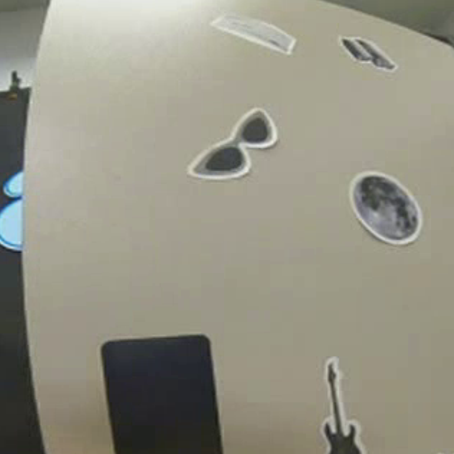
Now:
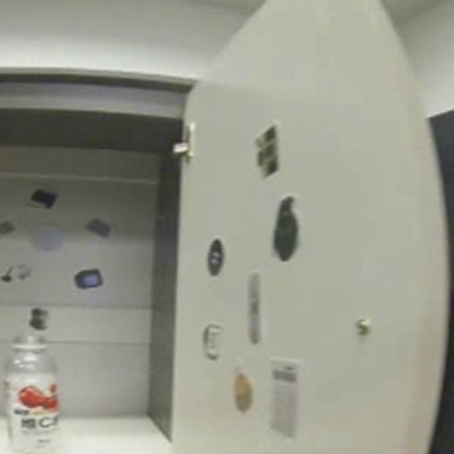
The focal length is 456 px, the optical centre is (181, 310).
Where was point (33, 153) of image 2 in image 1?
hidden
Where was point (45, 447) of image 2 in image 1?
out of view
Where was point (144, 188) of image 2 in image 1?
hidden
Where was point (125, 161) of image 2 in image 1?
hidden
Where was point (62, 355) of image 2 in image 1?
hidden
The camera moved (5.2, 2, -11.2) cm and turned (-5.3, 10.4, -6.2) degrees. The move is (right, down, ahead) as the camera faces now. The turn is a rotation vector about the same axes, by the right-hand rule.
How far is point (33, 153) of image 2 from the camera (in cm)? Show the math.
Match in image 1: hidden, so can't triangulate
Depth ~ 84.6 cm
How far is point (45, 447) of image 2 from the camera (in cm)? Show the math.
Match in image 1: out of view, so can't triangulate
Depth ~ 59.2 cm
